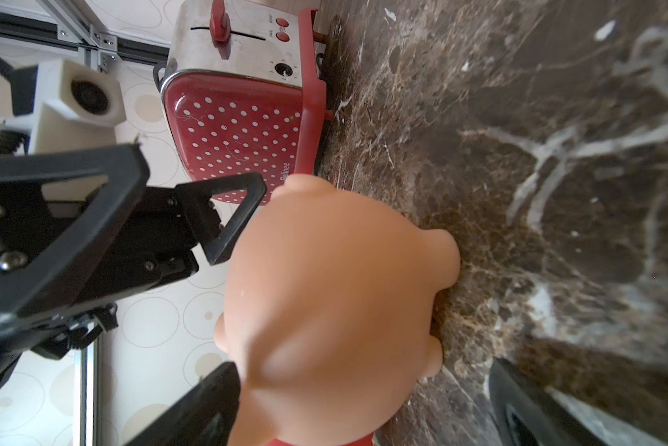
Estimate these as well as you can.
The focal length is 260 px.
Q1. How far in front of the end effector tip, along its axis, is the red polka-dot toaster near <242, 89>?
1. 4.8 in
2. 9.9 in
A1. 2. 9.9 in

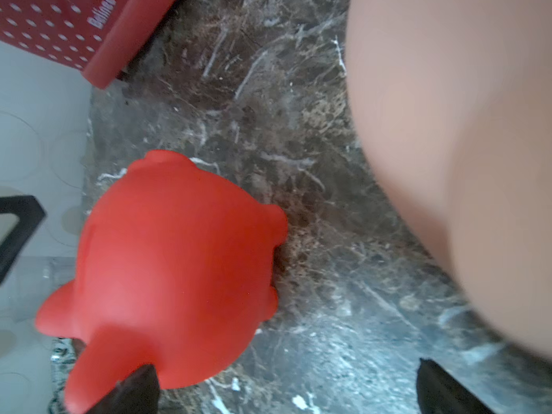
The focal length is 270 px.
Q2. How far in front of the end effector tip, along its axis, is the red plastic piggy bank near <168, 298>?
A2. 1.0 in

